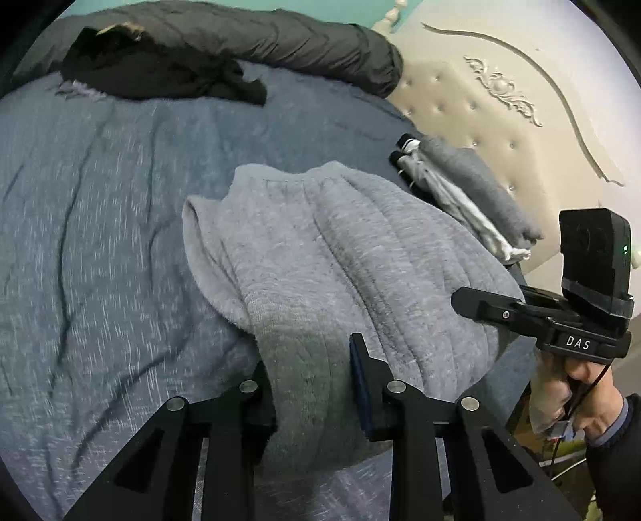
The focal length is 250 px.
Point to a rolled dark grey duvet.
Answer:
(280, 36)

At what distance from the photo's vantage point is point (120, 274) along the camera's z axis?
179 mm

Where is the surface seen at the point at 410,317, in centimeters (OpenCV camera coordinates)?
(5.0, 2.6, 13.1)

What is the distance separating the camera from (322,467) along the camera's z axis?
2.96 inches

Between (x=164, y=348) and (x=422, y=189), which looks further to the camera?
(x=422, y=189)

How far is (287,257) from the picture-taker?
0.150m

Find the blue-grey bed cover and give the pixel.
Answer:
[100,209]

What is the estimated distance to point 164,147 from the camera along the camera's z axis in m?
0.269

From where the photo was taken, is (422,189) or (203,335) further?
(422,189)

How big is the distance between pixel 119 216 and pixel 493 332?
0.367 meters

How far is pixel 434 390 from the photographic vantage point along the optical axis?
11.6 cm

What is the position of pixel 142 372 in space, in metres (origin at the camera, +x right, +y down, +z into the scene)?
(-0.154, 0.087, 0.156)

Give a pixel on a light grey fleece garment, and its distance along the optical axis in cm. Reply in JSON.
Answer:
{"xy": [341, 249], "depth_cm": 15.5}

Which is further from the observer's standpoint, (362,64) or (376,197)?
(362,64)

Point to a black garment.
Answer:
(152, 72)

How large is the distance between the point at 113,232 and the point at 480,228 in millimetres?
559

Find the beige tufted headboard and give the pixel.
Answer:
[500, 100]

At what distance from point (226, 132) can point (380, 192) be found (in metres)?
0.321

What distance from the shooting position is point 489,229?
37.1cm

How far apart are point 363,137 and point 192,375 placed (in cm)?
64.2

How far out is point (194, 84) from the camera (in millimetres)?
353

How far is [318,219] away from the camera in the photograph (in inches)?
6.81
